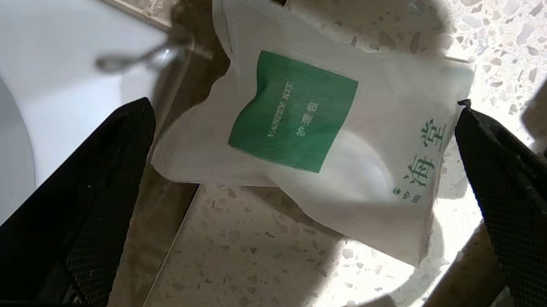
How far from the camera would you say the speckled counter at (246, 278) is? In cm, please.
16 cm, roughly.
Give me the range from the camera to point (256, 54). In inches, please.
Looks like 5 in.
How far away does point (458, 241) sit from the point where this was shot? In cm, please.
Roughly 15 cm from the viewpoint.
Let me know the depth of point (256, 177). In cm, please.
It's about 14 cm away.
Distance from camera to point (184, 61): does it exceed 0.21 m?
yes
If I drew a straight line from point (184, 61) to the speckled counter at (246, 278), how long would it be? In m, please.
Just about 0.27 m.
